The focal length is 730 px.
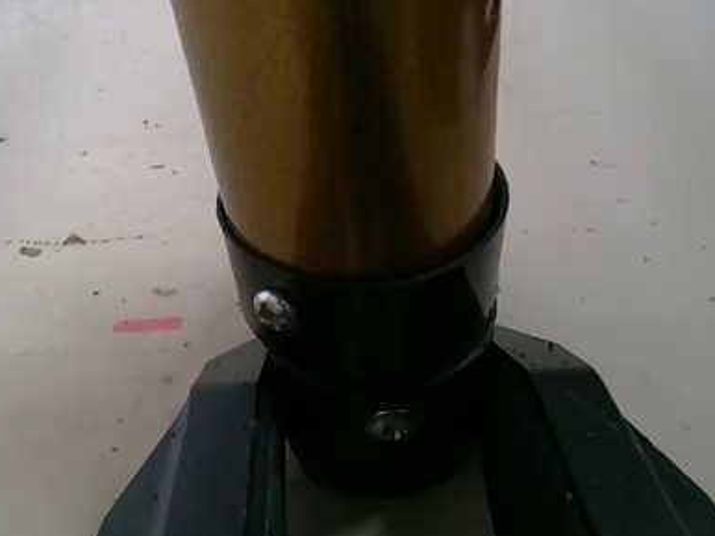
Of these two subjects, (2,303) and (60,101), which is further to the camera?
(60,101)

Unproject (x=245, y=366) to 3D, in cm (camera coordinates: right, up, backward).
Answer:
(-1.3, -1.1, -8.2)

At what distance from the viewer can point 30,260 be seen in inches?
4.76

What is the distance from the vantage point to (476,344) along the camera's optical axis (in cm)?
7.9

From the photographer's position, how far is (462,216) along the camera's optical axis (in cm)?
6.8

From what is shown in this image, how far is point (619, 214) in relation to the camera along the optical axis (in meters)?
0.128

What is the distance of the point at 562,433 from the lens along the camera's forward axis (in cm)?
6.8

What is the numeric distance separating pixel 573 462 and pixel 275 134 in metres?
0.039

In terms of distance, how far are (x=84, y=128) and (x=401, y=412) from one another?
0.101 meters

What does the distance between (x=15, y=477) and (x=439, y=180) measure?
0.070m

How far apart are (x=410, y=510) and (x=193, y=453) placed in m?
0.034

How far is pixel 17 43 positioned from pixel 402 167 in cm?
14.3

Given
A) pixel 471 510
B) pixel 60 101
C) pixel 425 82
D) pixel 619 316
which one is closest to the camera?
pixel 425 82

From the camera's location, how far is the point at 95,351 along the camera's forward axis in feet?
0.354

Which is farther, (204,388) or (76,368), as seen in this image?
(76,368)

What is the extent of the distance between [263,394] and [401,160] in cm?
3.1

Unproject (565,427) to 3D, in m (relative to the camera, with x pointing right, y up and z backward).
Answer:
(0.019, -0.015, -0.069)

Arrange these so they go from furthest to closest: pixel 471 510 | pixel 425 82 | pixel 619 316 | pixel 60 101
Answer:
pixel 60 101 → pixel 619 316 → pixel 471 510 → pixel 425 82

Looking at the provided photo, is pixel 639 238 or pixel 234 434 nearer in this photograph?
pixel 234 434

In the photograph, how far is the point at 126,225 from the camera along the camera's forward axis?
0.127m

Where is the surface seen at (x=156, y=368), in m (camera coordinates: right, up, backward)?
(-0.030, -0.015, -0.106)

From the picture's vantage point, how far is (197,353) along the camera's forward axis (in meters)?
0.108

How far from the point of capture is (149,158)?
5.48 inches
